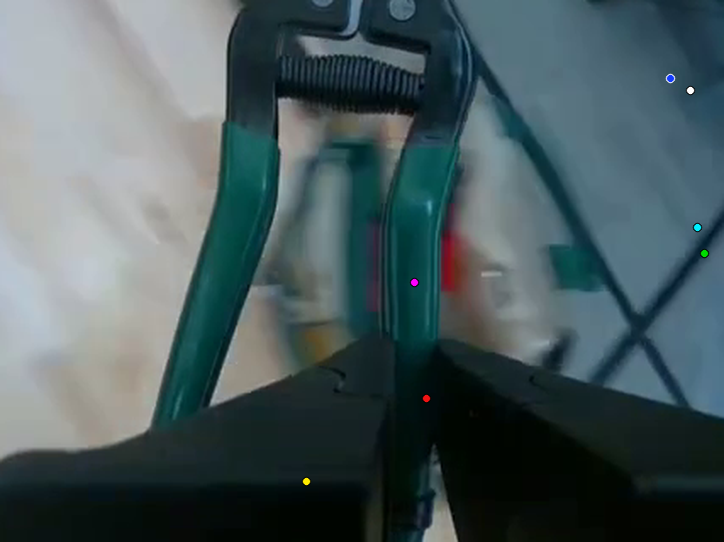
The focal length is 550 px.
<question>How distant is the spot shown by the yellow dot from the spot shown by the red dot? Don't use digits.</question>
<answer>Six centimetres.</answer>
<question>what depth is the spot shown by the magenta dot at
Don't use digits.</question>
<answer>Ten centimetres.</answer>
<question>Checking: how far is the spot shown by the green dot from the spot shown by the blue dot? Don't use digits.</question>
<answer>Eighty-six centimetres.</answer>
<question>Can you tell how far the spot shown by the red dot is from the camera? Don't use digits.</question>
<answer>Nine centimetres.</answer>
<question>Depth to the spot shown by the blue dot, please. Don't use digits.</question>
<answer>Two hundred fifty-seven centimetres.</answer>
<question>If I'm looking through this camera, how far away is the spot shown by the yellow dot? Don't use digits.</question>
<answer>Three centimetres.</answer>
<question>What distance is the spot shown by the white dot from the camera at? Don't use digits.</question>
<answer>Two hundred sixty-four centimetres.</answer>
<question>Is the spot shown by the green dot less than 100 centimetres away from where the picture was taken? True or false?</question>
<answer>False.</answer>
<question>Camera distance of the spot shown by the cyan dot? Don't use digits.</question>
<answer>Two hundred thirty-six centimetres.</answer>
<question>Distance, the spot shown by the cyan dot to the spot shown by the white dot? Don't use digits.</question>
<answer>Seventy-five centimetres.</answer>
